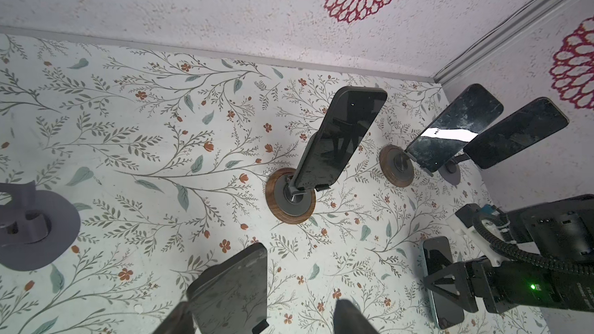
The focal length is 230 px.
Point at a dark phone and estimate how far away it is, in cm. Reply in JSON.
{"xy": [358, 102], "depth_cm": 24.9}
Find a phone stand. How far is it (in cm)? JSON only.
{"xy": [25, 230], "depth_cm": 22.3}
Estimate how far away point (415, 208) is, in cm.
49.7
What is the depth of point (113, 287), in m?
0.278
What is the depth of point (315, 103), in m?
0.487
